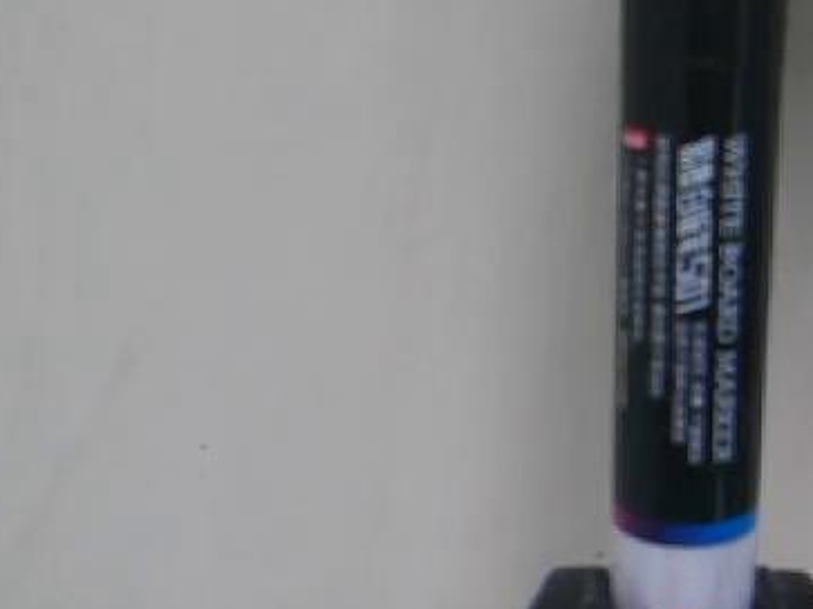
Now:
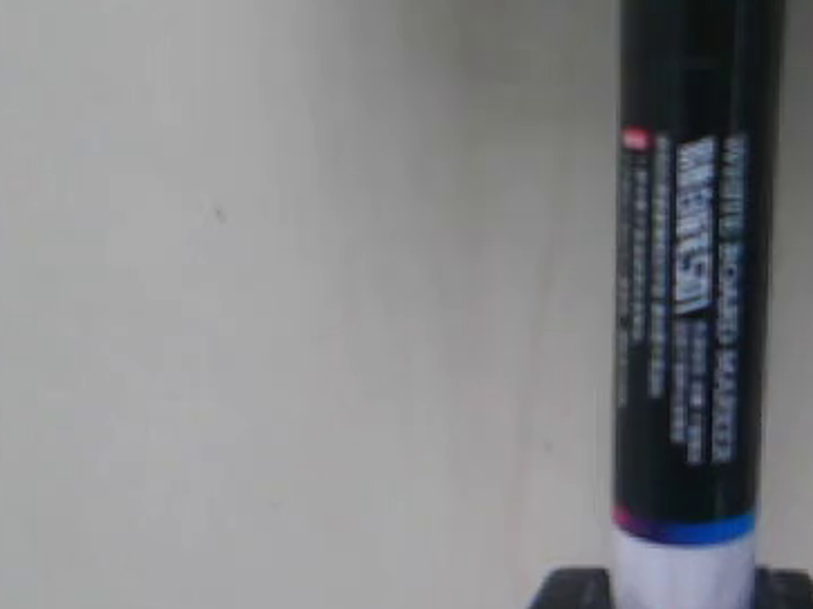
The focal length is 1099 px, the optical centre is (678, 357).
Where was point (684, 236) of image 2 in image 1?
moved
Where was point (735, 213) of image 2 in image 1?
moved
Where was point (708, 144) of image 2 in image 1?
moved
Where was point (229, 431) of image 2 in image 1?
out of view
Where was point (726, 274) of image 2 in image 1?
moved
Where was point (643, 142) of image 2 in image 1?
moved
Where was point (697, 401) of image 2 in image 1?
moved
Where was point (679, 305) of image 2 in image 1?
moved
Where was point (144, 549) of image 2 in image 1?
out of view
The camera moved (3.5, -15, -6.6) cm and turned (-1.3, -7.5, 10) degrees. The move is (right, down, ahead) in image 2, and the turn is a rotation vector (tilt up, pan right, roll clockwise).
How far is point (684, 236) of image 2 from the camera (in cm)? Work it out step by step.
Same point in image 1: it moved, so can't triangulate
Depth ≈ 9.2 cm
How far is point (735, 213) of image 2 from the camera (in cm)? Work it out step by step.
Same point in image 1: it moved, so can't triangulate
Depth ≈ 9.2 cm
